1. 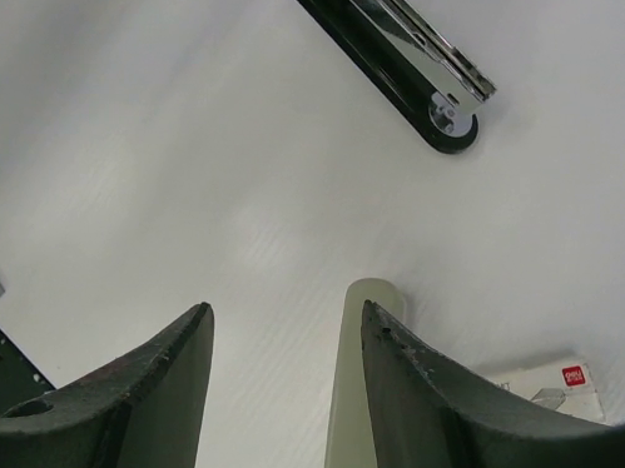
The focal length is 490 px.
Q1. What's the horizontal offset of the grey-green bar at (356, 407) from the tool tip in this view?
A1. 3 cm right

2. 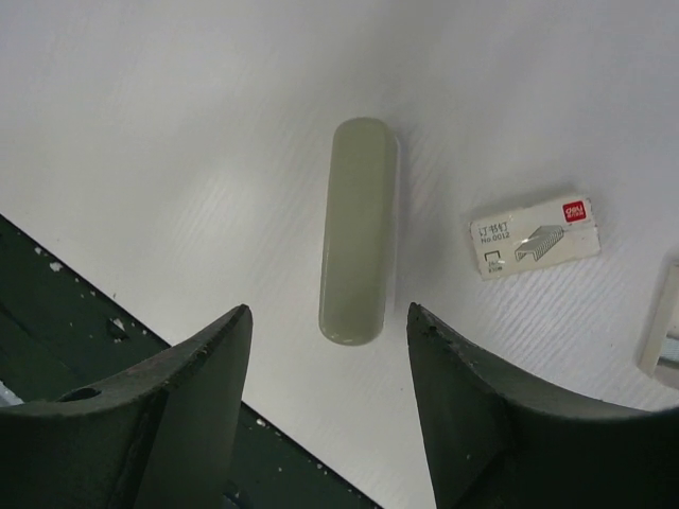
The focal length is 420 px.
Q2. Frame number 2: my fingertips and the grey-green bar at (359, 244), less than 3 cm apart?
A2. No

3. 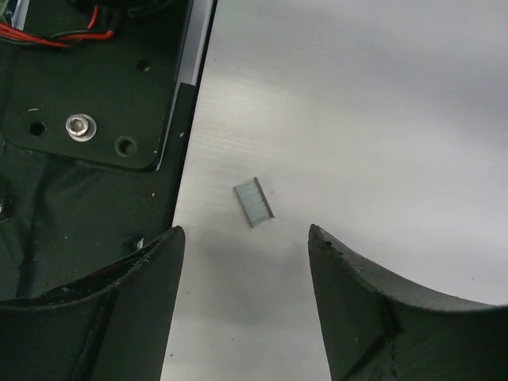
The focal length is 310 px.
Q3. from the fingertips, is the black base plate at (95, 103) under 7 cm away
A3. No

